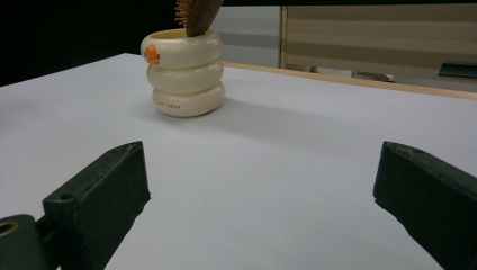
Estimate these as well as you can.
I'm curious, is the cream jar wider than 18 cm? Reply YES or NO.
NO
With respect to the hairbrush, does the cream jar appear down or up in the frame?
Down
